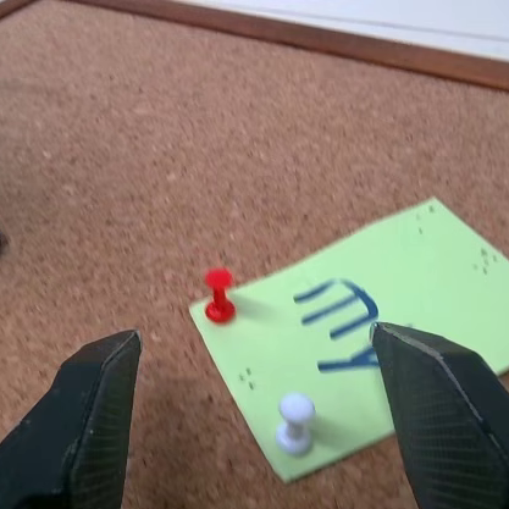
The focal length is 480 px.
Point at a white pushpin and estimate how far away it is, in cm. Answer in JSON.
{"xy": [297, 421], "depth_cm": 9.3}
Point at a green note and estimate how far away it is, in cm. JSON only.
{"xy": [392, 316], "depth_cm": 11.8}
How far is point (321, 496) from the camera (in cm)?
9.5
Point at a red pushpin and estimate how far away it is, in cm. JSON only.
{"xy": [217, 294], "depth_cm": 11.8}
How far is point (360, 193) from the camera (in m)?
0.149
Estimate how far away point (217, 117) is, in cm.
18.3
